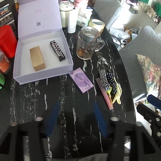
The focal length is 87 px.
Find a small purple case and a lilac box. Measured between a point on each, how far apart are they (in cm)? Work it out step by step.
Small purple case: pixel (81, 80), depth: about 31.5 cm
Lilac box: pixel (42, 74), depth: about 28.9 cm
Gap in the image plane: about 13.9 cm
Depth gap = 31.5 - 28.9 = 2.6 cm
Straight-line distance = sqrt(gap in the image plane^2 + depth gap^2) = sqrt(13.9^2 + 2.6^2) = 14.1 cm
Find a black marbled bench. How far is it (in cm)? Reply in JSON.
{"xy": [31, 97], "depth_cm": 28.5}
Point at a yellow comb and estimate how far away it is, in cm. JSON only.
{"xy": [116, 95], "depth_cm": 30.8}
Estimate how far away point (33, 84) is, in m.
0.304
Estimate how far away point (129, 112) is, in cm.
30.0
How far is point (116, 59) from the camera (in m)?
0.399
